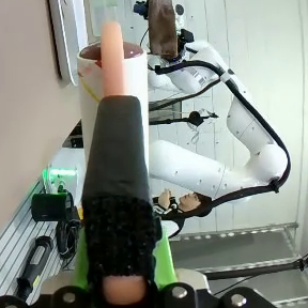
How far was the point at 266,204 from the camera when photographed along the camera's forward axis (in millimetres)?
4436

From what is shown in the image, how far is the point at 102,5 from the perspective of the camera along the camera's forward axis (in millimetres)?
2371

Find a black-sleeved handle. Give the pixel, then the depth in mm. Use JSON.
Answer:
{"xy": [119, 182], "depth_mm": 110}

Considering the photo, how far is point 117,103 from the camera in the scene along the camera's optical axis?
0.15 m

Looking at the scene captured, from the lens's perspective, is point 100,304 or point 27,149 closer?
point 100,304

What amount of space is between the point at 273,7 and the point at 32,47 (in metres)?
3.55

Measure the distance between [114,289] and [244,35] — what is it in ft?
13.10

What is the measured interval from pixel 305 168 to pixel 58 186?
11.923 feet

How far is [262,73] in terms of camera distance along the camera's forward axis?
153.05 inches

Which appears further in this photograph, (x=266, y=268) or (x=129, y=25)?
(x=129, y=25)

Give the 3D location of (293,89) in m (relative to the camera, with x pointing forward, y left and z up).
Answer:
(3.905, -1.492, 0.652)

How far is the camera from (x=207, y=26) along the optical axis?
378.9cm

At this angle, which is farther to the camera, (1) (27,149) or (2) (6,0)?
(1) (27,149)

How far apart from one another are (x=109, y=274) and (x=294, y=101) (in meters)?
4.17

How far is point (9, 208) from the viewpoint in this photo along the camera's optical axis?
0.54 metres

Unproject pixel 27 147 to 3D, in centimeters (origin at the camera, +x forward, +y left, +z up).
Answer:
(62.9, 21.2, 1.0)

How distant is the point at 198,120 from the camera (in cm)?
279.3

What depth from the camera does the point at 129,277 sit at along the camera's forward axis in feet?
0.35
